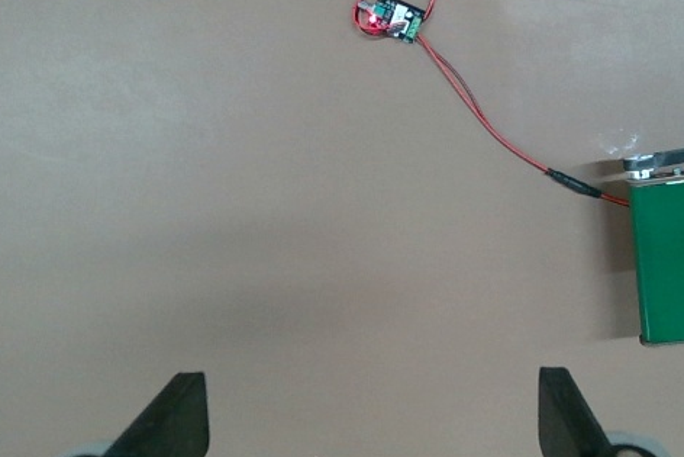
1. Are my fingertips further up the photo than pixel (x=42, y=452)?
Yes.
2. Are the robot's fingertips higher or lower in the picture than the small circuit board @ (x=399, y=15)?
Lower.
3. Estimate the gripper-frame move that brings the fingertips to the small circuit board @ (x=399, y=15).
0.3 cm left; 17.9 cm up; 40.3 cm forward.
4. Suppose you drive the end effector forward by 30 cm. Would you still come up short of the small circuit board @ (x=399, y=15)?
Yes.
